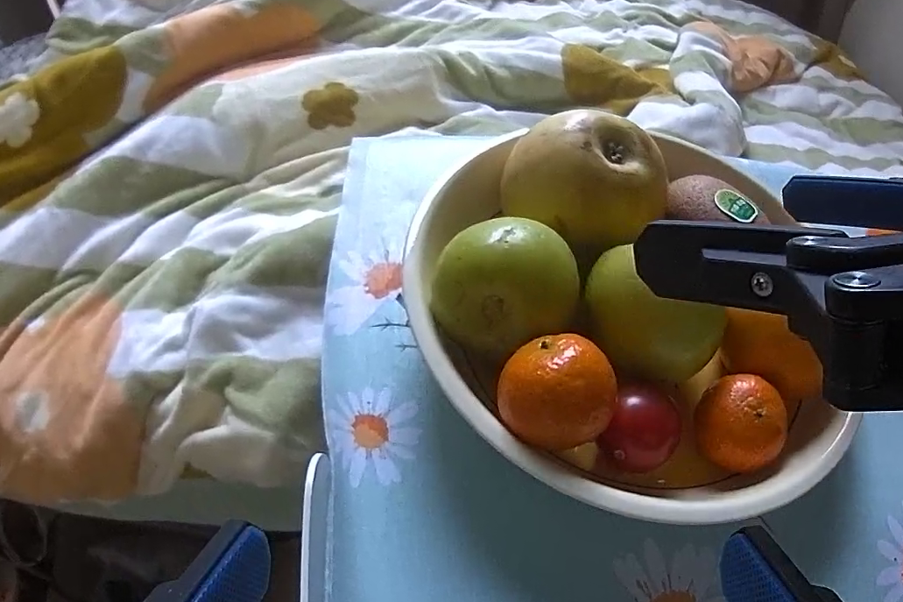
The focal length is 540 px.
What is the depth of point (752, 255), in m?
0.102
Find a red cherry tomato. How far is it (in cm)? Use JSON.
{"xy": [639, 439], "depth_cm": 17.1}
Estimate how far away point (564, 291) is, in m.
0.179
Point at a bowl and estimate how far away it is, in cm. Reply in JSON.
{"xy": [464, 198], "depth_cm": 22.2}
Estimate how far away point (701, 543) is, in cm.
18.4
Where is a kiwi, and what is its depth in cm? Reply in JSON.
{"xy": [693, 198], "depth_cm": 22.4}
